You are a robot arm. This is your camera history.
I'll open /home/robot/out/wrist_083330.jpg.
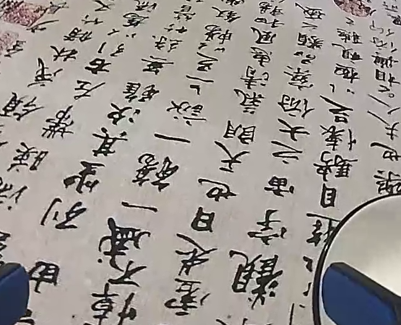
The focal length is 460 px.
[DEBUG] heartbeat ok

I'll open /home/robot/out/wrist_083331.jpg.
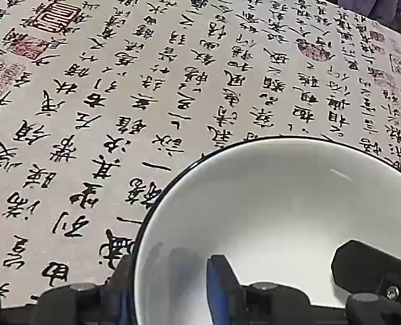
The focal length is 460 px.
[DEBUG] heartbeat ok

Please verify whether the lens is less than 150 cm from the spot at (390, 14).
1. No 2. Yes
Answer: 2
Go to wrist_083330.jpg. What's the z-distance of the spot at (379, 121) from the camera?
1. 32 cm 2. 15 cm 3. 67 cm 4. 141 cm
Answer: 1
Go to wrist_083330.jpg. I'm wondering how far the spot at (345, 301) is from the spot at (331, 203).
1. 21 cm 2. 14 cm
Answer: 2
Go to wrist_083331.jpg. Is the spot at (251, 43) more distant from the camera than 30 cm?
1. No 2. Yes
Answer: 2
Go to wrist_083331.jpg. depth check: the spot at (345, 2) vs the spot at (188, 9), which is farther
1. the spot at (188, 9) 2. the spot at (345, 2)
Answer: 2
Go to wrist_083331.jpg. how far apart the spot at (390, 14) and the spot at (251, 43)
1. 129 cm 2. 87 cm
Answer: 2
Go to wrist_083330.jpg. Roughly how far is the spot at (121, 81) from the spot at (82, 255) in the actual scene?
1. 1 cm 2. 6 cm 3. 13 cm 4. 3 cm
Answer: 3
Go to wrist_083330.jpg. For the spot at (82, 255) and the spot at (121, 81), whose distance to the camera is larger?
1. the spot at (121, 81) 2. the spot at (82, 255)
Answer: 1
